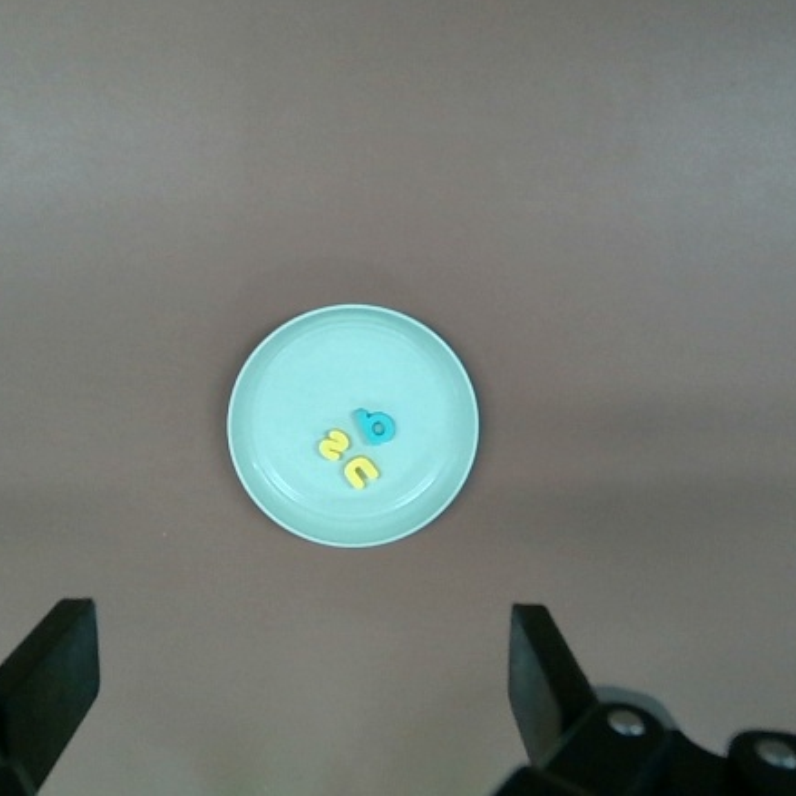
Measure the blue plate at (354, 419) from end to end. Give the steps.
True size ≈ 19.8 cm
Edges: (229, 426), (477, 426)
Apparent size = 477 - 229 = 248 px
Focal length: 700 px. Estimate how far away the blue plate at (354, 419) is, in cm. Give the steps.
Distance = focal length × true size / apparent size = 700 × 19.8 / 248 = 55.9 cm
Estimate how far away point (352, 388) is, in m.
0.570
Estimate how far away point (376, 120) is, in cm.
54.0
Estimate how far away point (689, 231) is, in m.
0.554
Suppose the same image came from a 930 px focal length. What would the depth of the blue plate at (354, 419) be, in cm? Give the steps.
Distance = focal length × true size / apparent size = 930 × 19.8 / 248 = 74.2 cm
